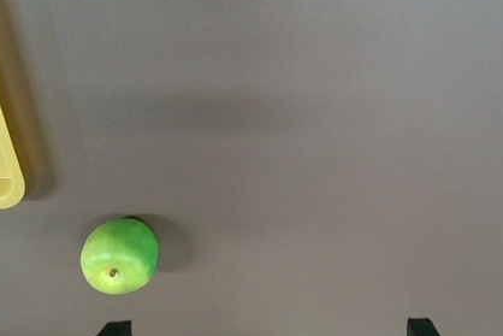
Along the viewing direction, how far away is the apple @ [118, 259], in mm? ~488 millimetres
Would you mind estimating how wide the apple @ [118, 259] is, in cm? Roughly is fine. ~8 centimetres
